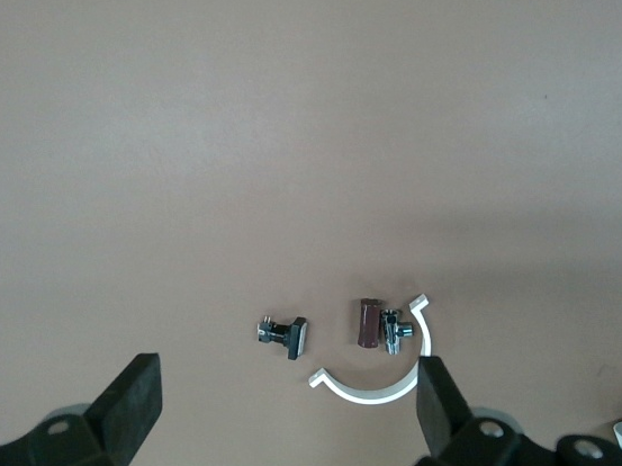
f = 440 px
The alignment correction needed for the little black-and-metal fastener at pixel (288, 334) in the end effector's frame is 2.8 cm to the left and 13.5 cm down.
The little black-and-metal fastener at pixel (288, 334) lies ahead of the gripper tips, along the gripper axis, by 41.2 cm.
